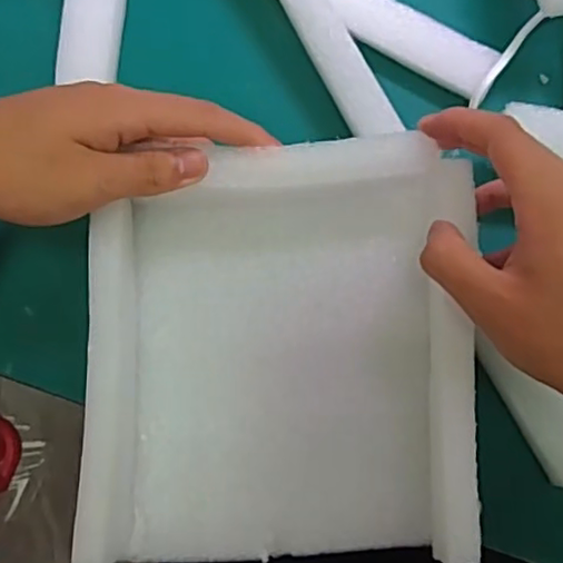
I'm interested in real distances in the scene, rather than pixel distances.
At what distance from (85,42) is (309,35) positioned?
127 millimetres

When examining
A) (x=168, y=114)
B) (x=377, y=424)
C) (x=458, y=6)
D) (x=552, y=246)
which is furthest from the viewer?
(x=458, y=6)

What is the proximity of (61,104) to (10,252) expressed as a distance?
0.414ft

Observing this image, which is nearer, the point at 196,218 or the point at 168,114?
the point at 168,114

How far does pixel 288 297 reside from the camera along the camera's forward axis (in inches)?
14.08

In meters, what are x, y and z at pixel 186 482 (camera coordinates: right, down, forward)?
(-0.048, 0.100, 0.348)

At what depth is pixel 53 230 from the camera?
39.7 centimetres

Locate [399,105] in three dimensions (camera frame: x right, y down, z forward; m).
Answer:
(0.072, -0.106, 0.420)

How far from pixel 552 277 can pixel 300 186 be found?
12.7 centimetres

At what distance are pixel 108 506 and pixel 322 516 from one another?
10.3cm

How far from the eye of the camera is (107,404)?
1.043ft

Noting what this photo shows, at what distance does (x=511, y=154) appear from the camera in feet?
0.95

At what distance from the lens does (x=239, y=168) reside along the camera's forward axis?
1.098 ft

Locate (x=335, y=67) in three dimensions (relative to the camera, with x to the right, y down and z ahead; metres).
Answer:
(0.030, -0.119, 0.387)

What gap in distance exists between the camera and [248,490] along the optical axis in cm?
34.6

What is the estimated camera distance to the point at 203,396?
357mm

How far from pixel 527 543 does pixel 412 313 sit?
0.471 ft

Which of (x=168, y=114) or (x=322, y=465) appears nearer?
(x=168, y=114)

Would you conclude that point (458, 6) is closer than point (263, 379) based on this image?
No

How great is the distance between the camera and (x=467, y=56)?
1.328 ft

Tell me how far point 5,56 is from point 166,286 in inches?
7.51

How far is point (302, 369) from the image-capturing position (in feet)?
1.16

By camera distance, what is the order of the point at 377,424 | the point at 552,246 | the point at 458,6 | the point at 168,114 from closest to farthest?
the point at 552,246
the point at 168,114
the point at 377,424
the point at 458,6
